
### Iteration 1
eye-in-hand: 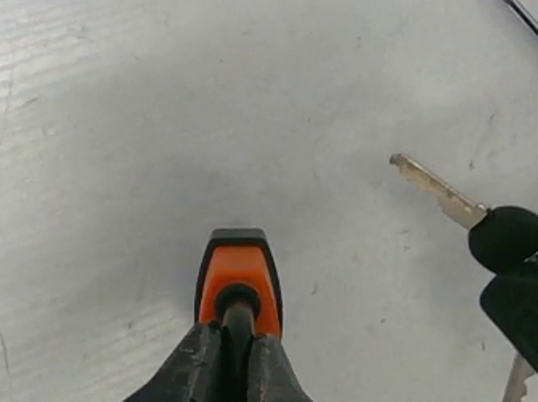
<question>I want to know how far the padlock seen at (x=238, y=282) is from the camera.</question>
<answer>approx. 16.3 centimeters</answer>

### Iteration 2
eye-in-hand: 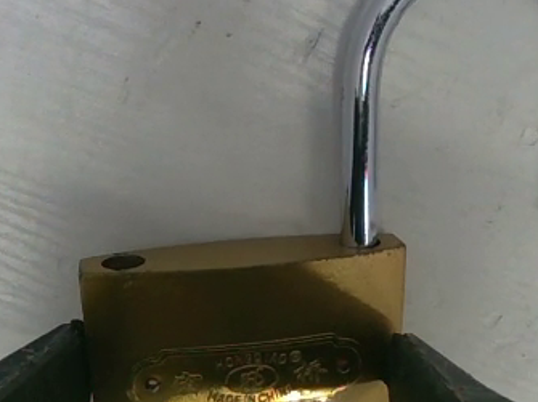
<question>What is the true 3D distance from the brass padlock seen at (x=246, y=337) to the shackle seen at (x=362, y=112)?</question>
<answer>approx. 5.1 centimeters</answer>
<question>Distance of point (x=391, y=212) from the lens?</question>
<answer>approx. 15.2 centimeters</answer>
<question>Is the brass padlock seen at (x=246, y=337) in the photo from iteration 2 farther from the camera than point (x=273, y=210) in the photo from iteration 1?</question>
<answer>no</answer>
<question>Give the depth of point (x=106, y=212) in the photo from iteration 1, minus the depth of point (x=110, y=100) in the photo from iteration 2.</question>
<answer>7.7 centimeters</answer>
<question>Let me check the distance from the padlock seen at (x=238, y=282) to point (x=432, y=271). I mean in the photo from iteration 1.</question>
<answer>approx. 11.0 centimeters</answer>
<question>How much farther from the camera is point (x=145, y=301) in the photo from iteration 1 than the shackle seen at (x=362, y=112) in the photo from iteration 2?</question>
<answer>8.1 centimeters</answer>
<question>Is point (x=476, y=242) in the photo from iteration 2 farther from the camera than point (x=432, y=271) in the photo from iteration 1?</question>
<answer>no</answer>
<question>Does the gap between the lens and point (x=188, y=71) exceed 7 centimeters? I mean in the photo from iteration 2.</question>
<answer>yes</answer>
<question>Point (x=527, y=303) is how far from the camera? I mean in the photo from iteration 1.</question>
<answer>approx. 18.0 centimeters</answer>
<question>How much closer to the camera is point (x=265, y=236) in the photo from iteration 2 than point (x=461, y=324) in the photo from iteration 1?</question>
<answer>10.6 centimeters</answer>
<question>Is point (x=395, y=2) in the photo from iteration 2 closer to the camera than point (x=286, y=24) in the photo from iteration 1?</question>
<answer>yes</answer>
